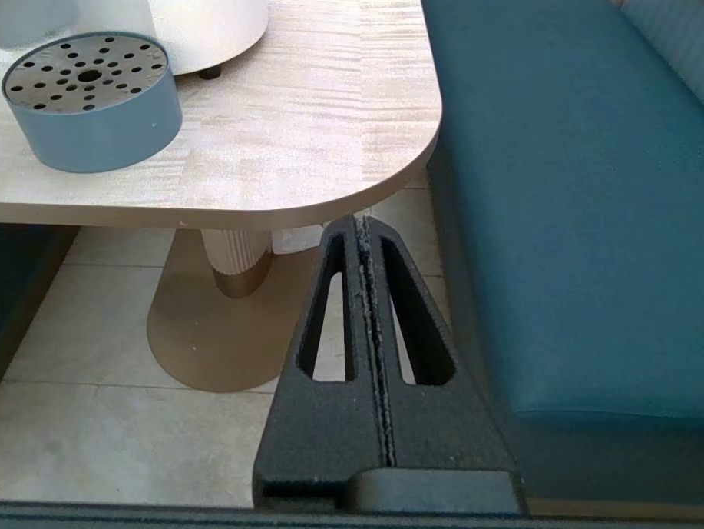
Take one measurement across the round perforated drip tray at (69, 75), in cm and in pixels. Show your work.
True span ≈ 11.7 cm
Endpoints: (4, 88), (167, 58)
Span in pixels = √((167 − 4)² + (88 − 58)²) = 166 px
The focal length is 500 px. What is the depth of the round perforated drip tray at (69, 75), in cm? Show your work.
Distance from the camera = focal length × true span / span in pixels = 500 × 11.7 / 166 = 35.2 cm
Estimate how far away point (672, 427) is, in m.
0.563
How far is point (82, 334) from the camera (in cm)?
113.3
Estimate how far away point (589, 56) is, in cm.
103.9
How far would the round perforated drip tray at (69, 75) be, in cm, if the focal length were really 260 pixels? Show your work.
Distance from the camera = focal length × true span / span in pixels = 260 × 11.7 / 166 = 18.3 cm
